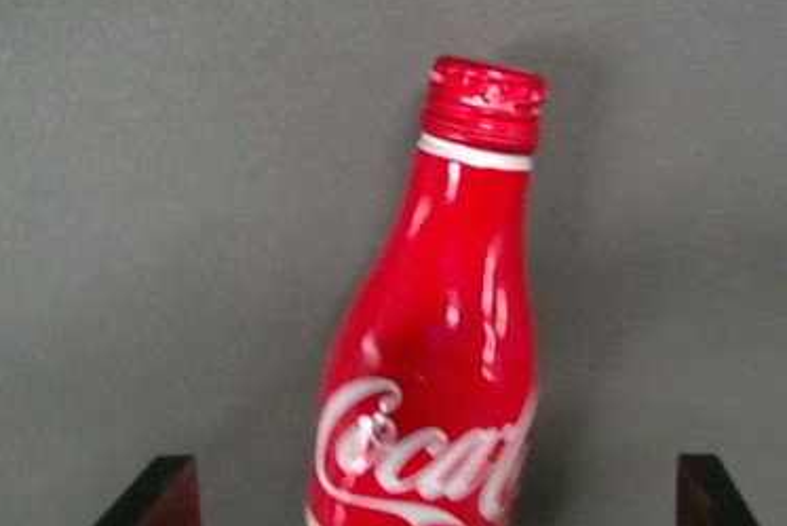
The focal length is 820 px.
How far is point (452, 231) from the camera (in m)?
0.177
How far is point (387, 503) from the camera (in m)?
0.177
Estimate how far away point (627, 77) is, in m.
0.209
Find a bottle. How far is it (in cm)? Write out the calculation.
Pixel: (431, 379)
Edge pixels: (327, 370), (535, 405)
Apparent size = sqrt((535 - 327)^2 + (405 - 370)^2) = 211 px
Real size: about 4.8 cm
Distance from the camera = focal length * real size / apparent size = 820 * 4.8 / 211 = 18.7 cm
